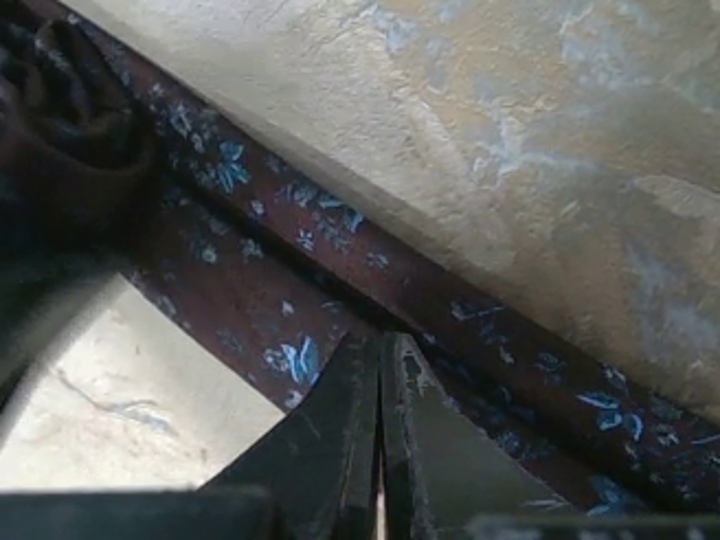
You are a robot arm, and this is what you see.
Depth of the surface at (240,172) from the viewer? Reply in plain English. Roughly 17.9 cm from the viewpoint.
Tell me if the surface at (538,40) is nearer to the camera than 32 cm. yes
How far away from the viewer does the surface at (130,312) sit? Reply in plain English. Maybe 22.7 cm.
Of the two, the surface at (319,14) and the surface at (64,71), which is closest to the camera? Reply in plain English. The surface at (319,14) is in front.
